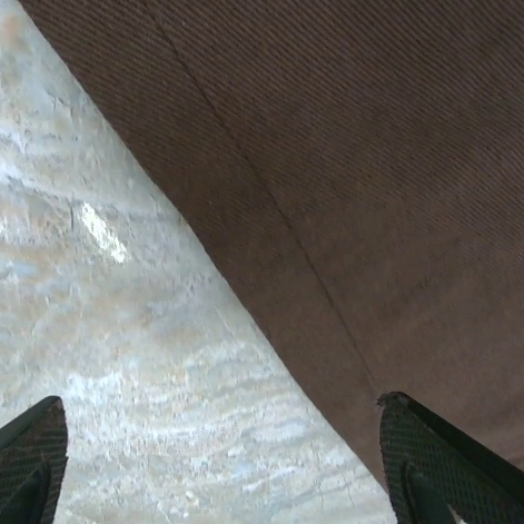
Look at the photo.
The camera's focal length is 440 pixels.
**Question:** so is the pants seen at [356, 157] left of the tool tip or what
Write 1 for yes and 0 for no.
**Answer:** 0

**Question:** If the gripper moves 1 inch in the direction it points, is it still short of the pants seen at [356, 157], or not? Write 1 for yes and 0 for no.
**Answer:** 1

